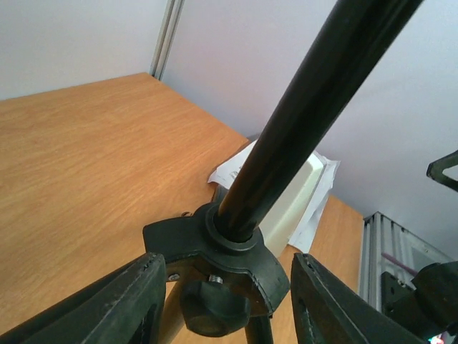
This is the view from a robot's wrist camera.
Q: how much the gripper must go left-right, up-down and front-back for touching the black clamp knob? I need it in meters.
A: Left: 0.004 m, then down: 0.014 m, then back: 0.006 m
